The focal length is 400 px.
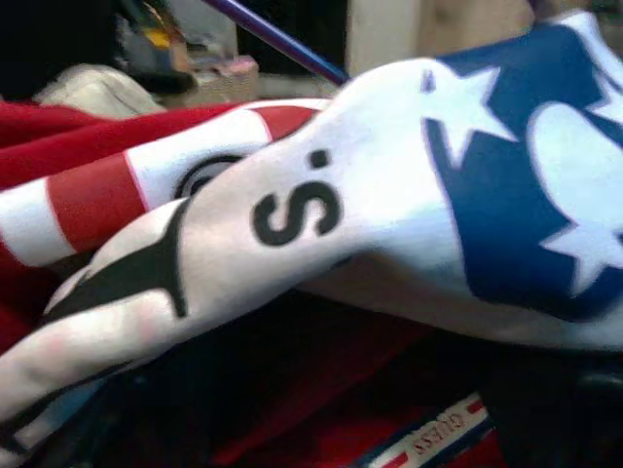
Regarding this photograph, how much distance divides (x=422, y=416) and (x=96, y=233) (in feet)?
0.265

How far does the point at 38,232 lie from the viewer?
6.8 centimetres

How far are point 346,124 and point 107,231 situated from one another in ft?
0.151

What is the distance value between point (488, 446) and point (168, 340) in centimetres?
7.1

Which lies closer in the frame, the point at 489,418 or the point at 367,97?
the point at 367,97

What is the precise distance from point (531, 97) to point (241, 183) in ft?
0.142

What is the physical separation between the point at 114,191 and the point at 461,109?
59 mm

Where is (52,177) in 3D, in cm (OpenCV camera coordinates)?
(-4.7, -1.1, 6.9)

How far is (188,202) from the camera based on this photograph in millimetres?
61

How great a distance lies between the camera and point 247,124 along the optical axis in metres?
0.070

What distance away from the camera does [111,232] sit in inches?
2.74

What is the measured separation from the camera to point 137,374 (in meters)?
0.065

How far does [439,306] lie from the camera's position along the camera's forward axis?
5.7 centimetres

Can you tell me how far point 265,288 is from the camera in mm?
55

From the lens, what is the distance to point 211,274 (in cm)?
5.6

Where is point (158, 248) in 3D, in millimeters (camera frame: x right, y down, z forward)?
(-23, 1, 59)

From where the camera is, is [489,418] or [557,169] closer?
[557,169]

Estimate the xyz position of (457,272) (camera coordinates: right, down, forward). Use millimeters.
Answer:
(19, 4, 51)

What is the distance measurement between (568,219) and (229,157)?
55 millimetres

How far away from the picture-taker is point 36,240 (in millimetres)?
68
